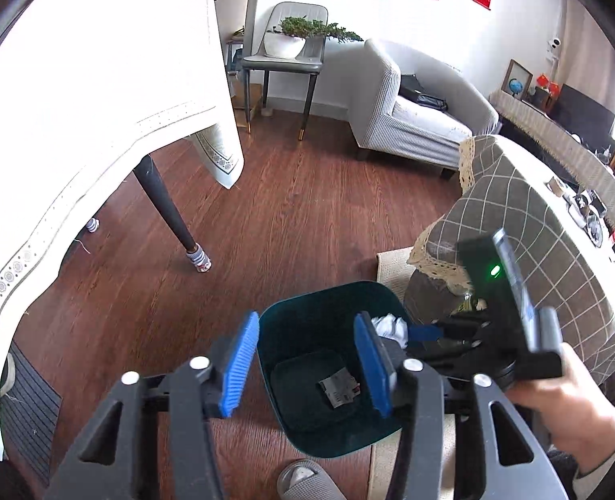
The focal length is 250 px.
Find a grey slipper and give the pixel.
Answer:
(309, 485)

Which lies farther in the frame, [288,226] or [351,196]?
[351,196]

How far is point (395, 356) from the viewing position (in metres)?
0.086

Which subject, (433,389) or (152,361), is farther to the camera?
(152,361)

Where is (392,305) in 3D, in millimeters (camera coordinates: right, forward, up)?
(131, 361, -85)

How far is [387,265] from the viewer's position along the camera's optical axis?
712 millimetres

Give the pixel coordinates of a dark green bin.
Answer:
(329,293)

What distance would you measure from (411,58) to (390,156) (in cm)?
69.1

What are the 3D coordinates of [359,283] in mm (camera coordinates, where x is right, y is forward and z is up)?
(77, 365, -49)

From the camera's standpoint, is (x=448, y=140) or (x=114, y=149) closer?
(x=114, y=149)

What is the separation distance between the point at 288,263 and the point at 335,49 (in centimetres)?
136.2

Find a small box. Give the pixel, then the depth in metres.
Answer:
(339, 391), 0.483 metres

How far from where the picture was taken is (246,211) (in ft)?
2.744

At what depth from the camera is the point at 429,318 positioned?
20.11 inches

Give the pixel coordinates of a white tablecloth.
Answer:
(107, 108)

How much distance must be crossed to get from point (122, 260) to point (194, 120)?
594 mm

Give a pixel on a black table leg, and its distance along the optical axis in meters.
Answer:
(168, 215), 0.463 meters

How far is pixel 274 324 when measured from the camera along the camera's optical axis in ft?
1.205

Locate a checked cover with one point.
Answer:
(530, 229)

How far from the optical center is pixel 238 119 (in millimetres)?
1306

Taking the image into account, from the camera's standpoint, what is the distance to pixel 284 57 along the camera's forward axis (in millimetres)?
1012

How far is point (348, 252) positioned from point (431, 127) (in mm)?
745

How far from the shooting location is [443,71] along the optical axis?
1.034m
